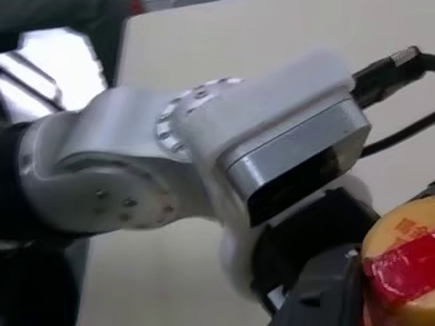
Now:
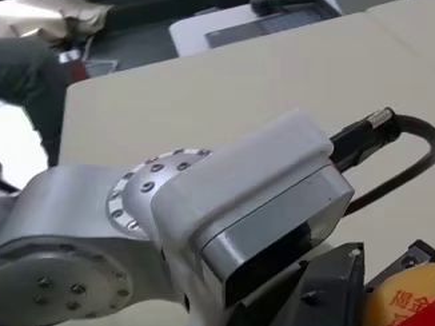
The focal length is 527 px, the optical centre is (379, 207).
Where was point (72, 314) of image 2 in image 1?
[124, 224]
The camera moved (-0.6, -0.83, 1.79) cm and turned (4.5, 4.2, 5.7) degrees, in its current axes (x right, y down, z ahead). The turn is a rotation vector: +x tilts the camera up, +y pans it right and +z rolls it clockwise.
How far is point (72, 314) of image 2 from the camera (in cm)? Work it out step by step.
In image 1: (124, 224)
Lens distortion: too large to triangulate
Estimated depth ≈ 22.8 cm
